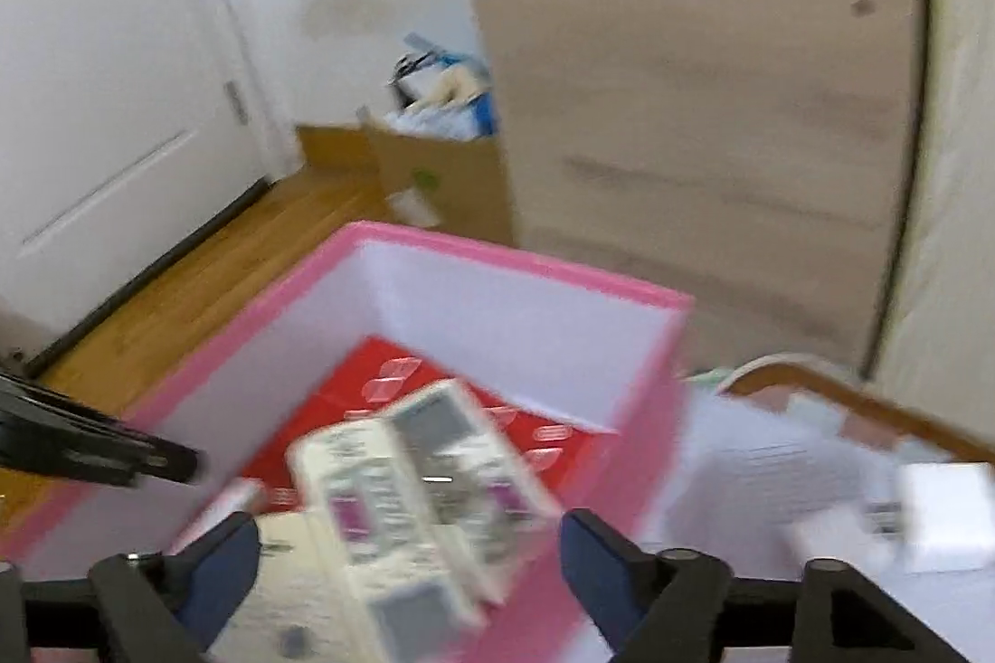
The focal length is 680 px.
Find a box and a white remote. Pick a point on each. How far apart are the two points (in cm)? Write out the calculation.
Box: pixel (449, 187), depth ≈ 101.5 cm
White remote: pixel (353, 473), depth ≈ 34.6 cm
Offset in the image plane ≈ 35.2 cm
Depth offset = 101.5 − 34.6 = 66.9 cm
Straight-line distance = √(offset in the image plane² + depth offset²) = √(35.2² + 66.9²) = 75.6 cm
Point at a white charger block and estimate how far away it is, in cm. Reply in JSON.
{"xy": [956, 518], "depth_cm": 24.5}
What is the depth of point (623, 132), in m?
0.647
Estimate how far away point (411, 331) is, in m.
0.440
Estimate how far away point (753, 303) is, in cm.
67.3
